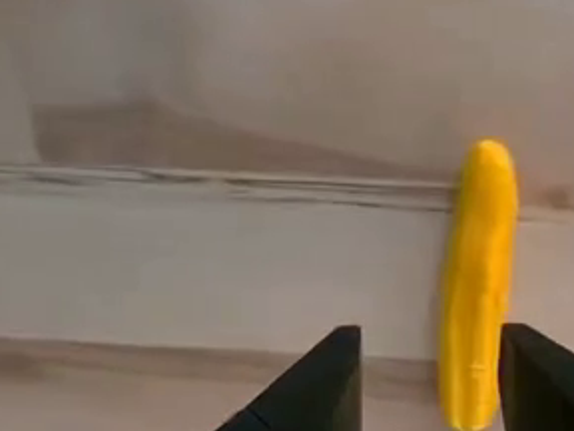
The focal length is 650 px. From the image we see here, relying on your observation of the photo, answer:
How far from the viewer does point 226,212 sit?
0.460 ft

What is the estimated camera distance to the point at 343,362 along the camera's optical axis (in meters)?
0.088

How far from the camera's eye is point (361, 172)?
132 mm

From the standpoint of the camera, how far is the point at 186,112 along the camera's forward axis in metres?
0.133

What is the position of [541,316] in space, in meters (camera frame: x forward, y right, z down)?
(0.138, 0.057, 0.023)

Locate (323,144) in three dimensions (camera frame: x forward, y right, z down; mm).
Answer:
(131, 8, -14)

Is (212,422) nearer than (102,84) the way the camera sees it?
No

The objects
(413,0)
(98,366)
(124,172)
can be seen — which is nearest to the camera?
(413,0)

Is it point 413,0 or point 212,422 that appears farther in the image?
point 212,422

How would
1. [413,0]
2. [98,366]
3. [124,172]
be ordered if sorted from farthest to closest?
1. [98,366]
2. [124,172]
3. [413,0]

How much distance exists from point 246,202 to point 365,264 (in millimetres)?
29

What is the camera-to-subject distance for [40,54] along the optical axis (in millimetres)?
133

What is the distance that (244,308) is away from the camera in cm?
14.9

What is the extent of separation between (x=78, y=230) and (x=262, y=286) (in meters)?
0.041

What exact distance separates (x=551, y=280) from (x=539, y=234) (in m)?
0.012

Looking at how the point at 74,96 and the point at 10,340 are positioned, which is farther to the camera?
the point at 10,340

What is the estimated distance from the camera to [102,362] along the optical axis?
16.1 cm

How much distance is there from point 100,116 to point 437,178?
6.8 cm

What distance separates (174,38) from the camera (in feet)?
0.418

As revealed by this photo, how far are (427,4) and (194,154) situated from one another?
55 millimetres

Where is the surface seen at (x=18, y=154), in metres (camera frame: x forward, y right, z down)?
(0.142, -0.054, -0.012)

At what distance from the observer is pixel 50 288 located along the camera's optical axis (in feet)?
0.508

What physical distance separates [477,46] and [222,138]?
0.053 meters
